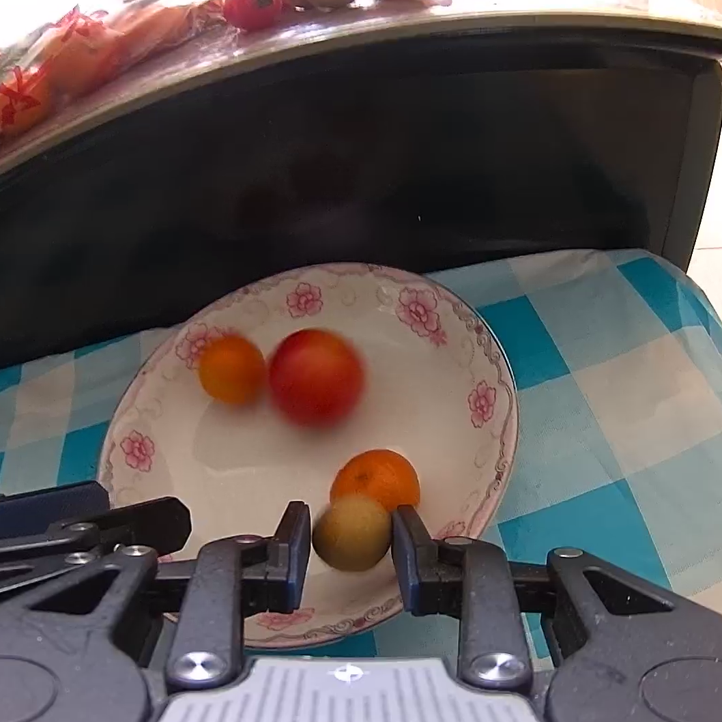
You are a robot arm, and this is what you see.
Making a collage where they overlap and the real depth order is kept, which of the small brown round fruit at pixel (351, 535) or the big red tomato at pixel (314, 374) goes behind?
the big red tomato
If you convert top-origin pixel y to y-up coordinates using y' = height - y, which has the larger y', the big red tomato at pixel (314, 374) or the small brown round fruit at pixel (351, 535)?
the big red tomato
If the robot collected items in top-down order as shown in the photo, which of the small brown round fruit at pixel (351, 535) or the big red tomato at pixel (314, 374) would be collected later?
the small brown round fruit
